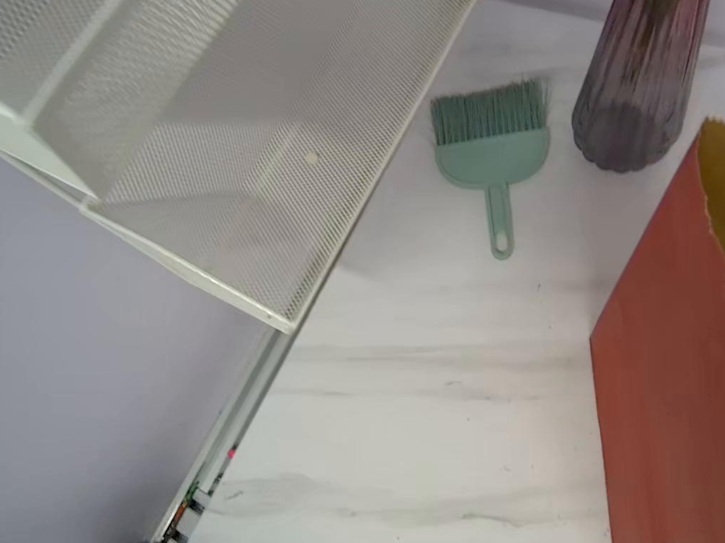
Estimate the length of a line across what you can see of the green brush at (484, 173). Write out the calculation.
True span: about 9.9 cm
Endpoints: (446, 178), (540, 166)
Span in the image = sqrt((540 - 446)^2 + (178 - 166)^2) = 95 px
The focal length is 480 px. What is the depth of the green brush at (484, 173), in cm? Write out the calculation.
Depth = focal length * true span / span in the image = 480 * 9.9 / 95 = 50.0 cm
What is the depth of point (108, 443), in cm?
40.3
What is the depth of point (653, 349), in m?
0.26
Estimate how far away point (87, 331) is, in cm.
35.6
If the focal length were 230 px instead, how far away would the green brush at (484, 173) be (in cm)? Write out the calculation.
Depth = focal length * true span / span in the image = 230 * 9.9 / 95 = 24.0 cm
